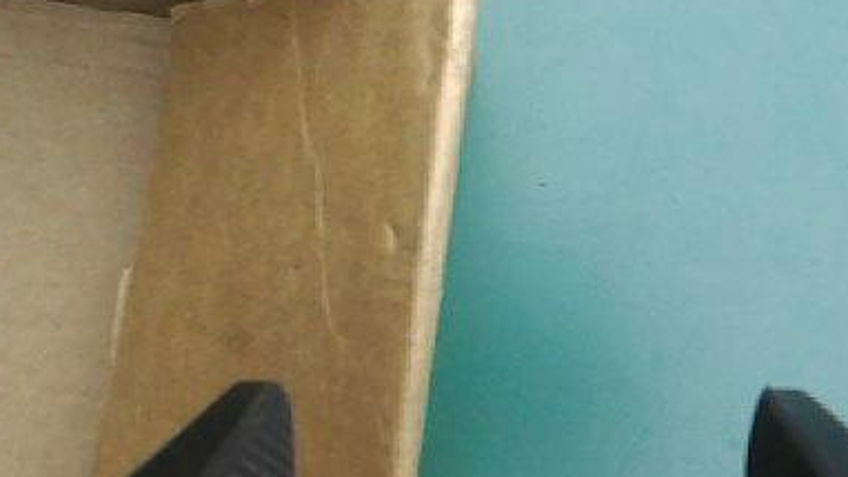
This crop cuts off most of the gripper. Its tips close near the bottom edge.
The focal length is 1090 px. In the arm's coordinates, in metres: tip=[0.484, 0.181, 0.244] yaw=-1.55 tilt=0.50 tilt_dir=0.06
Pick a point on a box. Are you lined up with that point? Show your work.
Box: at (132, 138)
Going straight down, the gripper lands at: (520, 385)
Gap right in the image: about -0.096 m
Gap up in the image: about 0.058 m
Image right, in the arm's axes = (cos(yaw), sin(yaw)) = (cos(-1.55), sin(-1.55)) = (0.021, -1.000)
Image up, in the arm's axes = (-sin(yaw), cos(yaw)) = (1.000, 0.021)
Move = gap right * image right + gap up * image up = -0.096 * (0.021, -1.000) + 0.058 * (1.000, 0.021) = (0.056, 0.097) m
New position = tip + move = (0.484, 0.181) + (0.056, 0.097) = (0.540, 0.278) m
Distance to move = sqrt(0.056^2 + 0.097^2) = 0.112 m
Lined up (within 0.02 m)? 0.112 >= 0.02, so no
